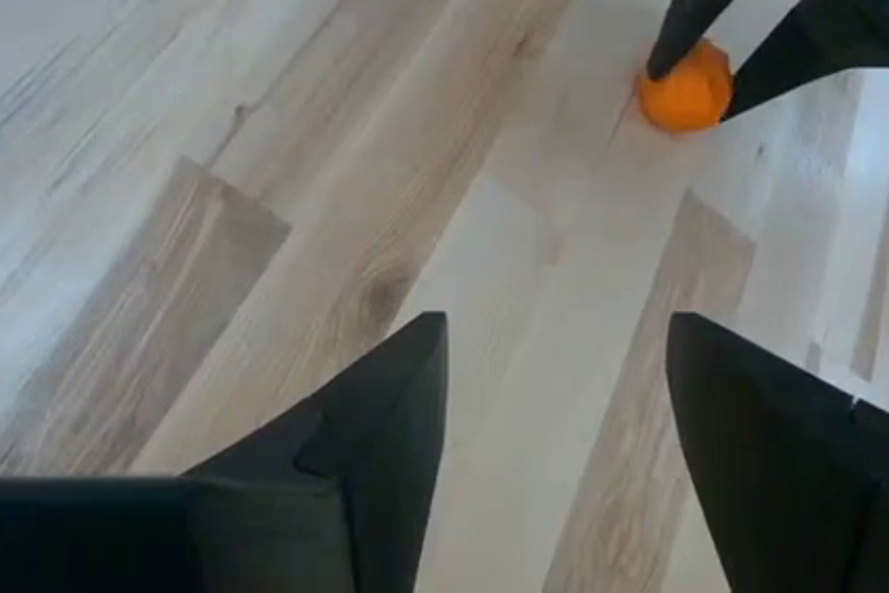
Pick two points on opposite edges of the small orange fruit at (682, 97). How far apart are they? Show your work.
Actual size: about 4.0 cm
Opposite edges: (648, 117), (730, 71)
Size in pixels = sqrt((730 - 648)^2 + (117 - 71)^2) = 94 px
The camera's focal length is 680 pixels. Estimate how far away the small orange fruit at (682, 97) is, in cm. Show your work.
Distance from the camera = focal length * actual size / size in pixels = 680 * 4.0 / 94 = 28.9 cm
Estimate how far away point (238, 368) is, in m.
0.20
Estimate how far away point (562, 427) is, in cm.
24.2
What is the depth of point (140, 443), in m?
0.18
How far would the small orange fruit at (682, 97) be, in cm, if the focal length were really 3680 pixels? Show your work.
Distance from the camera = focal length * actual size / size in pixels = 3680 * 4.0 / 94 = 156.6 cm
